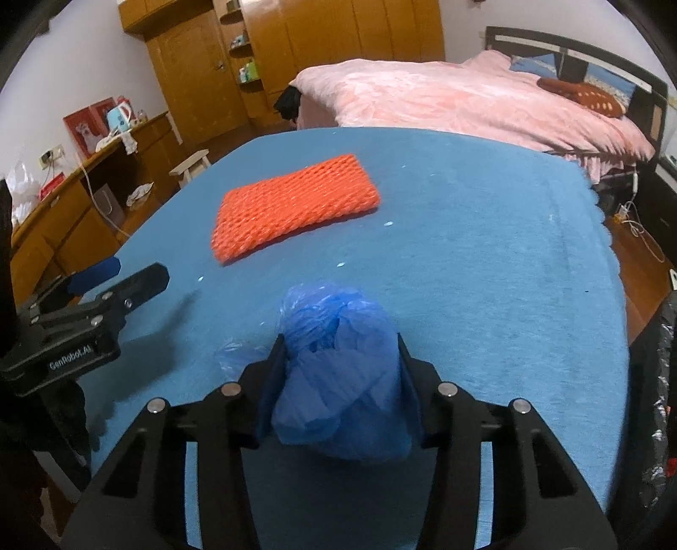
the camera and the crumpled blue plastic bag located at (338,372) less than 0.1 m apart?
yes
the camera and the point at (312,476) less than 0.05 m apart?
no
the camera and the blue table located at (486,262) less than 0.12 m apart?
no
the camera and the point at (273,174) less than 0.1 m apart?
no
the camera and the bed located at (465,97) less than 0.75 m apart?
yes
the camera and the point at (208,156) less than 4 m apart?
yes
